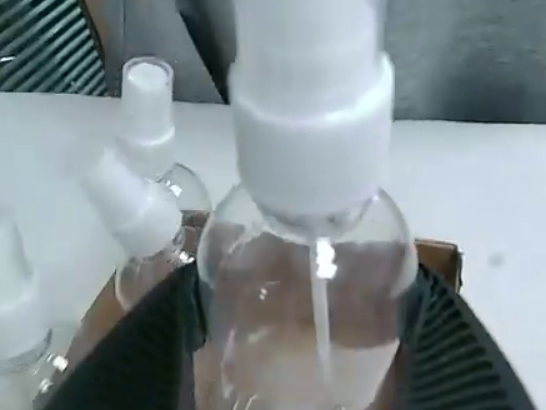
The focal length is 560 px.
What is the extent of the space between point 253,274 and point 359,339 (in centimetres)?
2.7

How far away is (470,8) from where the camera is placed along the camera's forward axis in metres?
0.365

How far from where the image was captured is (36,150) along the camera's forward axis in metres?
0.424

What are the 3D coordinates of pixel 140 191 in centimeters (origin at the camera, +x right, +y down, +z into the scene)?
(-4.5, -0.4, 19.5)

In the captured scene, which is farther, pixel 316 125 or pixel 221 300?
pixel 221 300

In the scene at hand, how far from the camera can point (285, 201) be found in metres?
0.098

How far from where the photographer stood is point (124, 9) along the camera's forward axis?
47.8 cm

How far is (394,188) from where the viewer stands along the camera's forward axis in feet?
1.168

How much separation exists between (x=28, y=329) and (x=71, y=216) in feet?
0.660

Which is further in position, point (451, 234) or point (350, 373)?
point (451, 234)

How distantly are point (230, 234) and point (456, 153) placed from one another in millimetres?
291

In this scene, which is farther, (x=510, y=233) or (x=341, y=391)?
(x=510, y=233)

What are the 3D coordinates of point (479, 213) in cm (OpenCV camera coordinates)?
(12.4, 0.5, 33.3)

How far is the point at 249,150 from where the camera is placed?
96 millimetres

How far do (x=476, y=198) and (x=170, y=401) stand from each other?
293 mm

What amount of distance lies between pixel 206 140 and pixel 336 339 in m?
0.311

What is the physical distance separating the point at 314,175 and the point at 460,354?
0.041 meters

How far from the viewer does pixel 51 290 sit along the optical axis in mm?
326

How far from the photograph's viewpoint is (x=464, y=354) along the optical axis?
0.319 feet

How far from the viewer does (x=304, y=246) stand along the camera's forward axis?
0.355 ft

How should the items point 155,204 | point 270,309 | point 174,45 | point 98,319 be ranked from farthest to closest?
point 174,45
point 98,319
point 155,204
point 270,309

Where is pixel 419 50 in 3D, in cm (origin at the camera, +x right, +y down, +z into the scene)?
(10.5, -11.1, 39.8)

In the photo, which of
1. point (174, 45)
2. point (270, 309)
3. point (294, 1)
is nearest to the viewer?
point (294, 1)
